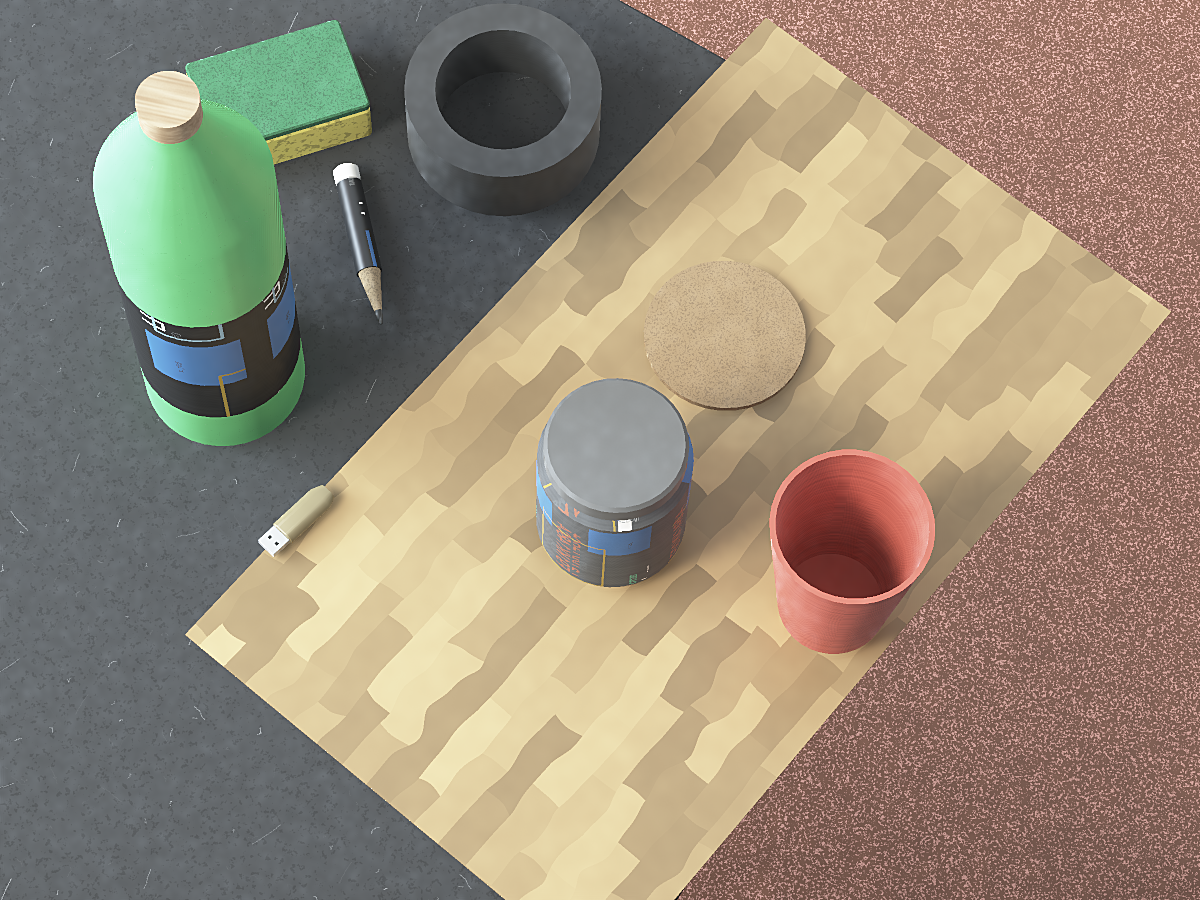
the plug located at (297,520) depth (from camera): 1.70 meters
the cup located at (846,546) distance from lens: 1.70 meters
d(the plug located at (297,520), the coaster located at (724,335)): 0.26 meters
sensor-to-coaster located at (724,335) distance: 1.75 meters
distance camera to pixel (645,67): 1.82 meters
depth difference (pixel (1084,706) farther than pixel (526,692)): 0.84 meters
